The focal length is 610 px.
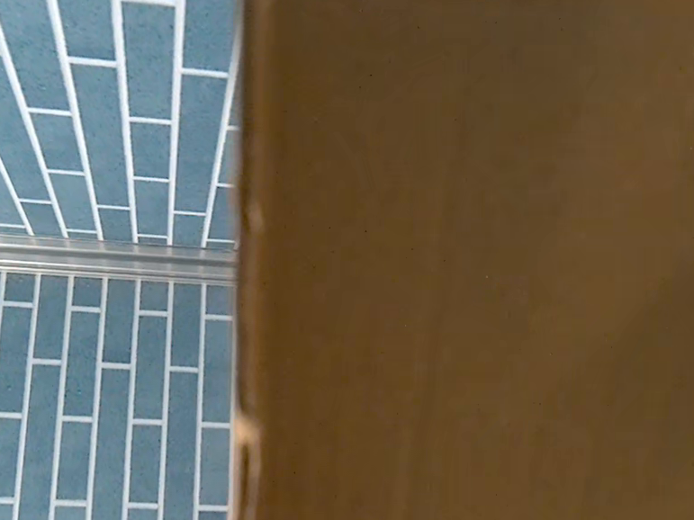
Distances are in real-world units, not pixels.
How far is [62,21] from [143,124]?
118 millimetres

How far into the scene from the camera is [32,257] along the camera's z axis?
690mm

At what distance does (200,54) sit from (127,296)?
1.191ft

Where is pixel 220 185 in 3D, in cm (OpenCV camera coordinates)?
(-12.8, -6.7, 61.7)

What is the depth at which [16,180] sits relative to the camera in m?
0.578

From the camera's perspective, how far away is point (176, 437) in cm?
68.4

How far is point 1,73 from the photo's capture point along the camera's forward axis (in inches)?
17.59

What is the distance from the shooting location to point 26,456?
62.3 centimetres

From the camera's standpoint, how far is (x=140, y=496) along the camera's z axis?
647 mm

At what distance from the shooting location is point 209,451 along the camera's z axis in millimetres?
690

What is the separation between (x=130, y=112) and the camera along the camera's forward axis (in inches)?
19.88

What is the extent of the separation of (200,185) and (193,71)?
160 mm

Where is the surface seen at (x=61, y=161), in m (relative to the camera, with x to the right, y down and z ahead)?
(-0.270, -0.087, 0.559)

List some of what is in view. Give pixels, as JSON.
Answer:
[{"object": "cardboard", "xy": [658, 423]}]
